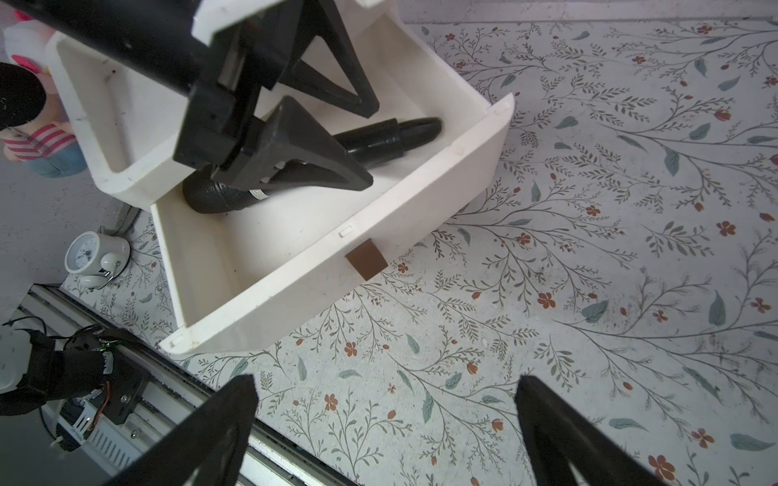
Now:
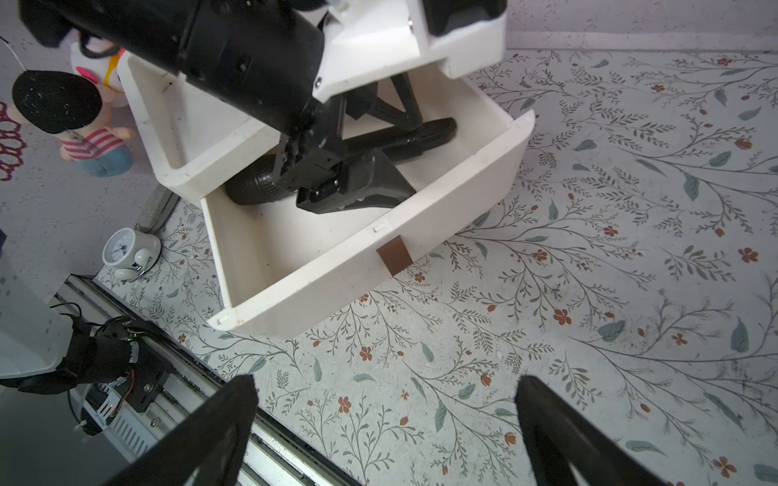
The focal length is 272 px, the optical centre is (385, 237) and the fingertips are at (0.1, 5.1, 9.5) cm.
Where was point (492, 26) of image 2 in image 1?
out of view
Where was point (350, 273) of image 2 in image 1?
[318, 281]
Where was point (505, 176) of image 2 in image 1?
[483, 167]
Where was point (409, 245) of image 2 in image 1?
[383, 247]
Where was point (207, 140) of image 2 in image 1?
[155, 137]
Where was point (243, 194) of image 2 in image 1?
[203, 201]
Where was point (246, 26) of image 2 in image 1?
out of view
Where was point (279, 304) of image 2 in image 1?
[238, 322]
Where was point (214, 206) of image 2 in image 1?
[168, 213]
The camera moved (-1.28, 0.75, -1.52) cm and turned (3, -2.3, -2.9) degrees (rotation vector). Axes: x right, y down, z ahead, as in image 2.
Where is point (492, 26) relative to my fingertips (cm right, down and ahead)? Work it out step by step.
In image 1: out of view, so can't triangulate
Estimated depth: about 11.9 cm
Right of the camera: about 4.7 cm
Down from the camera: about -8.6 cm
Offset = (right, down, depth) - fingertips = (4.7, -8.6, 11.9) - (0.1, 5.1, 9.5) = (4.6, -13.7, 2.4) cm
Between the fingers? no
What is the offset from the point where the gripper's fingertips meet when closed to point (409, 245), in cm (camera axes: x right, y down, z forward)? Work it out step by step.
In image 1: (383, 247)
Lens distortion: small
Without the rotation = (383, 247) rotated by (-3, 2.3, 2.9) degrees = (393, 261)
Shift in x = 393 - 409 = -16 px
Pixels from centre = 393 - 385 = 8 px
Depth = (focal length * move right - pixels from centre * move ahead) / shift = (272 * (-1.28) - 8 * (-1.52)) / (-16) = (-348.16 - (-12.16)) / (-16) = -336 / (-16) = 21.0 cm
Right of the camera = (x - centre x) * depth / focal length = (409 - 385) * 21.0 / 272 = 1.9 cm
Down from the camera = (y - centre y) * depth / focal length = (245 - 237) * 21.0 / 272 = 0.6 cm
Offset = (right, down, depth) - fingertips = (1.9, 0.6, 21.0) - (0.1, 5.1, 9.5) = (1.8, -4.5, 11.5) cm
Between the fingers? no
